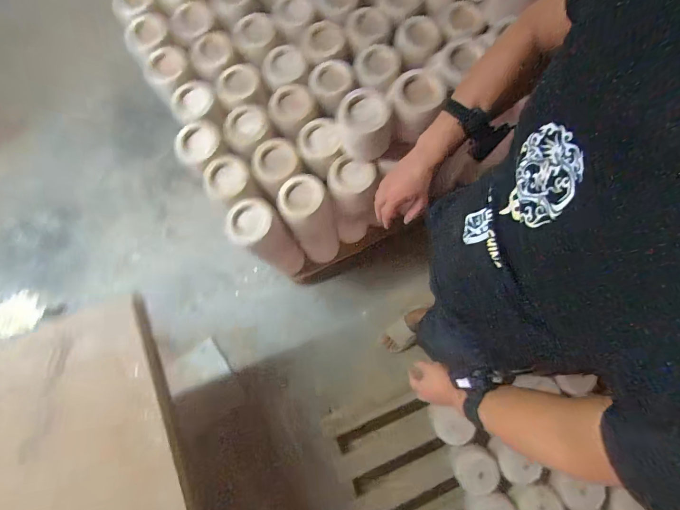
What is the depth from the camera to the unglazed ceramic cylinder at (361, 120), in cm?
85.3
